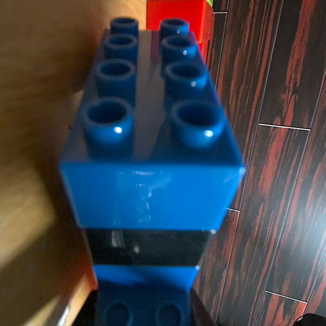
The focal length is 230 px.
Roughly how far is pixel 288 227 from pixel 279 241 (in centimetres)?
4.4

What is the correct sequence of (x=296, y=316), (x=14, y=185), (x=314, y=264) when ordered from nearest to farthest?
(x=14, y=185) → (x=314, y=264) → (x=296, y=316)

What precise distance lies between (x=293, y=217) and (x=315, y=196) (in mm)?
68

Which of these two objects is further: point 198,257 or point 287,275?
point 287,275

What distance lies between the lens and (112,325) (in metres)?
0.071

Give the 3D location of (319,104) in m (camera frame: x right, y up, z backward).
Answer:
(0.337, 0.120, -0.555)

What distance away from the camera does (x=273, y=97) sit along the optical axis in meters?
0.570

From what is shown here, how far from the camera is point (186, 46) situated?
7.5 centimetres

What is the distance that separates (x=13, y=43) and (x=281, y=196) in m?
0.671

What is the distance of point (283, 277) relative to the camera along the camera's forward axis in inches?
26.76

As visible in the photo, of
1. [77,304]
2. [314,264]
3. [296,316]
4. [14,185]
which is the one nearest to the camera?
[14,185]

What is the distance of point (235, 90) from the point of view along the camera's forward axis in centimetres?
58.3

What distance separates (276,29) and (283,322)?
0.733m

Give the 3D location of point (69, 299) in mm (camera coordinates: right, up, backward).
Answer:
(-37, -51, -88)

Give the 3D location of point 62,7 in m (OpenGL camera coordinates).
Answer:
(-0.026, 0.038, -0.059)

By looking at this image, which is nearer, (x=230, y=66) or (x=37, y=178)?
(x=37, y=178)

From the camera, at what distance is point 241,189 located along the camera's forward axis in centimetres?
64.1

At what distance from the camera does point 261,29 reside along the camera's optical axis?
54.1cm

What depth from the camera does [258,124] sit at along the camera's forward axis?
1.942ft

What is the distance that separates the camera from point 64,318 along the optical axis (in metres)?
0.086

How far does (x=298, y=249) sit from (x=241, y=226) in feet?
0.482

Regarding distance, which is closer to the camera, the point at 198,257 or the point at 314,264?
the point at 198,257

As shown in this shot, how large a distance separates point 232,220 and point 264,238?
9.2 centimetres
